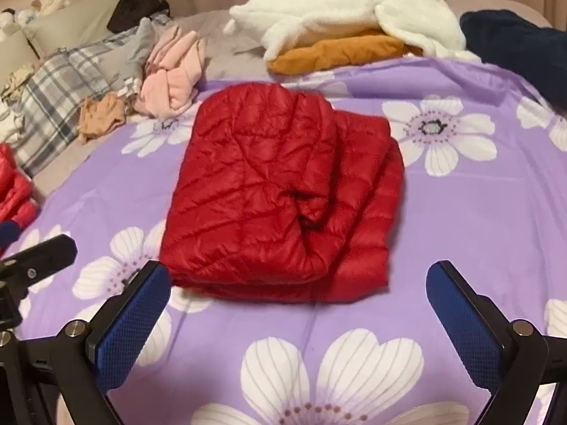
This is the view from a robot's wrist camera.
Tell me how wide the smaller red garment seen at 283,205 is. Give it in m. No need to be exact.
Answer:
0.24 metres
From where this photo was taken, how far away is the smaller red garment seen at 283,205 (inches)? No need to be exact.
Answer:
Looks like 10 inches.
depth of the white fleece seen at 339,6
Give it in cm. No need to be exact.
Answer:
It's 59 centimetres away.
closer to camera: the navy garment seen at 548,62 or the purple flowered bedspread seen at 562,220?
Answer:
The closer one is the purple flowered bedspread.
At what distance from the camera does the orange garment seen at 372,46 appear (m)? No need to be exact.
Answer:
0.57 metres from the camera.
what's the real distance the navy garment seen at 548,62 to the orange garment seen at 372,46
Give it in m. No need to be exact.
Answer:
About 0.36 metres.
